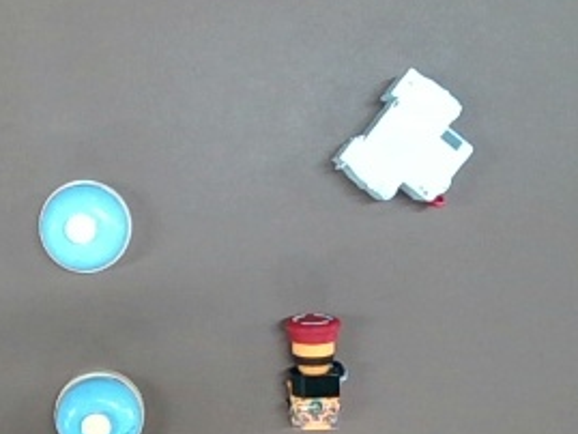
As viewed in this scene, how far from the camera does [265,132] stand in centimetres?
58.8

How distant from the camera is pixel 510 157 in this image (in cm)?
60.6

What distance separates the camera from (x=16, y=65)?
568 millimetres

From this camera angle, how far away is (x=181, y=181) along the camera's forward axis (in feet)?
1.913

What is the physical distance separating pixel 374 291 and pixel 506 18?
203 mm

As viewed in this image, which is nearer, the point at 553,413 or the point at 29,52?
the point at 29,52

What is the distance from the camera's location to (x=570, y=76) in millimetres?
609

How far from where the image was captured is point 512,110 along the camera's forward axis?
0.605 meters

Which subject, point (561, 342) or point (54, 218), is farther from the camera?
point (561, 342)

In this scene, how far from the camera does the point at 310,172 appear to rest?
0.592 m

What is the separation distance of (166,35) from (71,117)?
0.085 meters

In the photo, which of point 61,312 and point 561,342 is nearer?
point 61,312

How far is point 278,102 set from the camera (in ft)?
1.930

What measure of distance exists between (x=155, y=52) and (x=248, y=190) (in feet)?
0.371

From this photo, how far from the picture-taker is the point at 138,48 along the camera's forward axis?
0.577 metres

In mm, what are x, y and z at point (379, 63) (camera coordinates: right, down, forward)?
(59, -102, 595)

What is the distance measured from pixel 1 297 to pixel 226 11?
253mm

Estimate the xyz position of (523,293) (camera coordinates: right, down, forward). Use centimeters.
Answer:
(16.3, 5.5, 61.0)

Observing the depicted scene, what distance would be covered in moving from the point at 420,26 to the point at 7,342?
14.19 inches

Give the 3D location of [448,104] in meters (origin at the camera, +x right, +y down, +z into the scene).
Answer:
(0.100, -0.071, 0.567)

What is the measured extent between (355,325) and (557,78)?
215 mm
